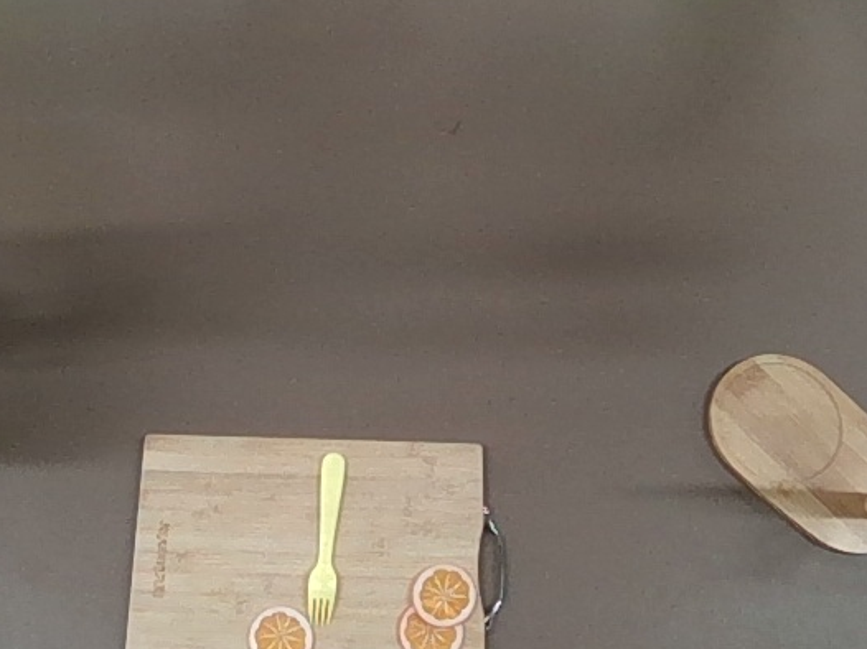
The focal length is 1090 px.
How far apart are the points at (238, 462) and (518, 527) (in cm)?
27.7
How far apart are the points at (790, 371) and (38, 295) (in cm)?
76.7
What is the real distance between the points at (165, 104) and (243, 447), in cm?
40.1
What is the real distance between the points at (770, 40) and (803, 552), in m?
0.566
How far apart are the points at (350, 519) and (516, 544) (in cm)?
16.1
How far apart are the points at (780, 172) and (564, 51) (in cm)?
26.8
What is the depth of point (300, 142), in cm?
118.8
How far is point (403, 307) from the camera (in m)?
1.121
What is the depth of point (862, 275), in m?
1.126
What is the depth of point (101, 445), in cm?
107.8
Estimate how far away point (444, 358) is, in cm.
110.3
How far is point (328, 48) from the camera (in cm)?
123.0
